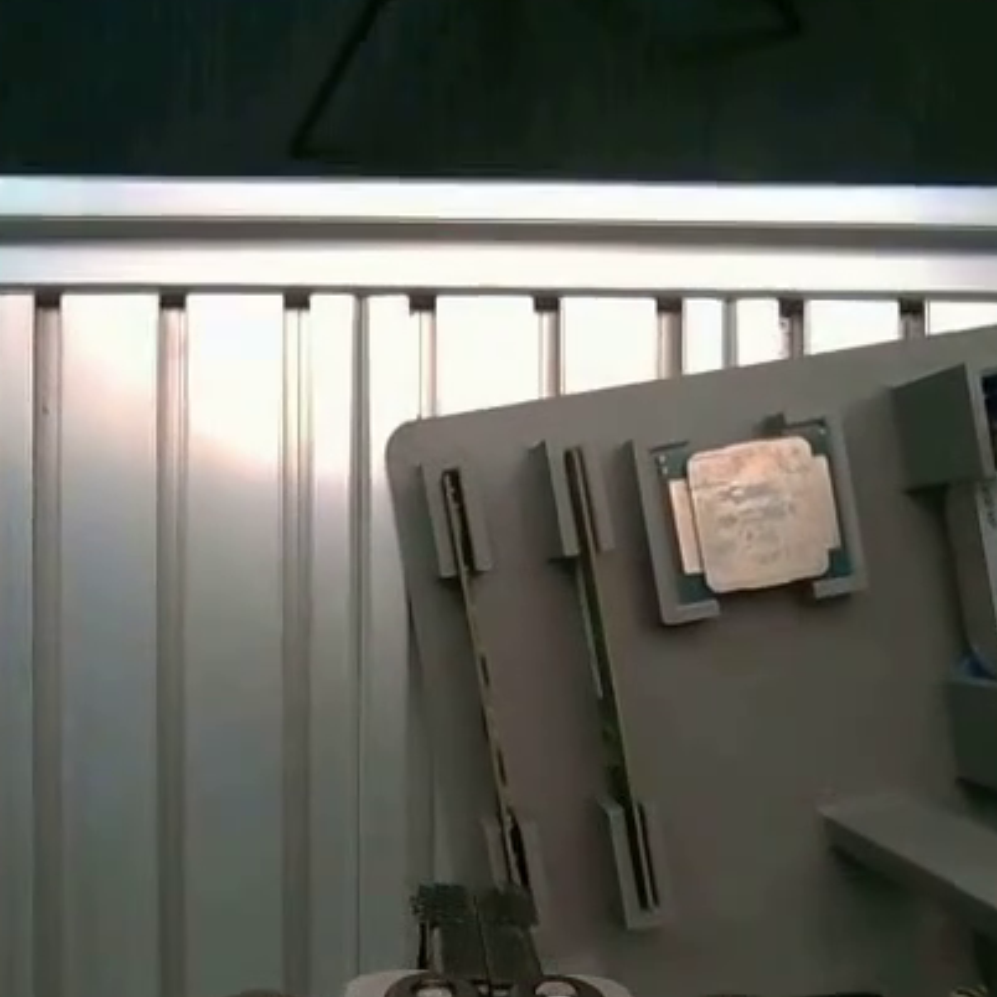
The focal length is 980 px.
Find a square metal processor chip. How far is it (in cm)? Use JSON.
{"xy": [765, 519], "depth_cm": 29.2}
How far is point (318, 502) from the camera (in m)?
0.310
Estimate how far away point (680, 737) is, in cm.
30.5
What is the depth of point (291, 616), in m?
0.310
